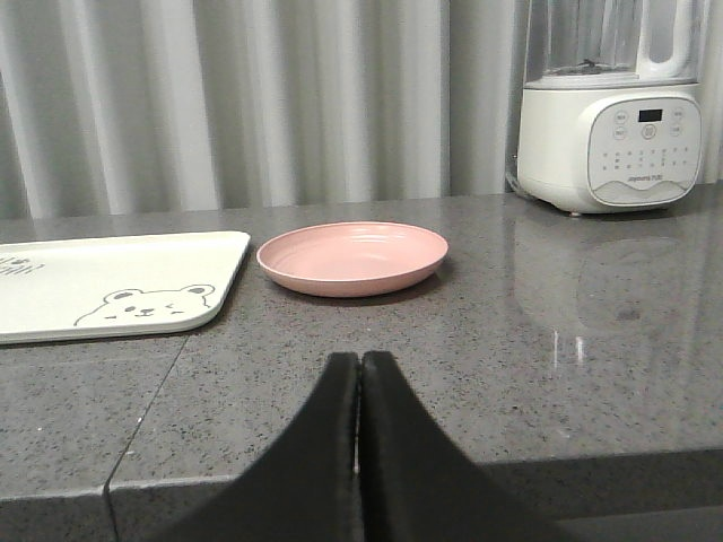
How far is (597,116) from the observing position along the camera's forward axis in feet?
2.238

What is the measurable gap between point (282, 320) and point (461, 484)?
42.3 cm

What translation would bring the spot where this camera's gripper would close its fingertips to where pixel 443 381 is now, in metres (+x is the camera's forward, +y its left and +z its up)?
(0.263, -0.055, -0.056)

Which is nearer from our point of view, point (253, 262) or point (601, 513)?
point (601, 513)

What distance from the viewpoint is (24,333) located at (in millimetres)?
460

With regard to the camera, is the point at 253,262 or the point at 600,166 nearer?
the point at 253,262

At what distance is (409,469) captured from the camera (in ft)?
0.246

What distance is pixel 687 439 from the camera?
31.4 cm

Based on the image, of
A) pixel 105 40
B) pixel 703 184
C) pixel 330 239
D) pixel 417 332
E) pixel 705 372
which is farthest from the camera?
pixel 703 184

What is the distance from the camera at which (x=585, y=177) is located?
707 mm

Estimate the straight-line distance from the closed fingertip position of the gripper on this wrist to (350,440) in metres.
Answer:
0.036

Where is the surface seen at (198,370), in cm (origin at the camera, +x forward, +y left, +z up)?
(41.1, 12.0, -8.5)

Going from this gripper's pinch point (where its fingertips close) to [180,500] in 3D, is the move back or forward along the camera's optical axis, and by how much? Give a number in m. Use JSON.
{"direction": "forward", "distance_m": 0.183}

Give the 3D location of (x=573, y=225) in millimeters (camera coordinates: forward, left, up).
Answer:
(720, -270, 38)

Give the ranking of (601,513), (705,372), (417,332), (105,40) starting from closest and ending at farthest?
(601,513)
(705,372)
(417,332)
(105,40)

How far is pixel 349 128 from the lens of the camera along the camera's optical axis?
89.2 centimetres

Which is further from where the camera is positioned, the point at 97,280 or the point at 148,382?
the point at 97,280

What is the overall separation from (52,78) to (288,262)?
558 millimetres

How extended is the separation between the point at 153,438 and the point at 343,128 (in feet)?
2.118

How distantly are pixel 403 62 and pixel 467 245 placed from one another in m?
0.375

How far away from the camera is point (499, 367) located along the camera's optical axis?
1.303ft

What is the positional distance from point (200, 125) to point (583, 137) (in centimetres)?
55.6

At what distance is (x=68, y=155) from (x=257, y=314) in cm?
60.3

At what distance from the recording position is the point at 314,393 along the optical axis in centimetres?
9.7

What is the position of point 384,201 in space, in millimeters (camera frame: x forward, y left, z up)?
(917, -37, 87)

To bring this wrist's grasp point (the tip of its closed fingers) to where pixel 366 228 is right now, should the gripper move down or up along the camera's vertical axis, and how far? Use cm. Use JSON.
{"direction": "up", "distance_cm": 6.1}

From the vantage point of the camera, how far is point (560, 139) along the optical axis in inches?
28.52
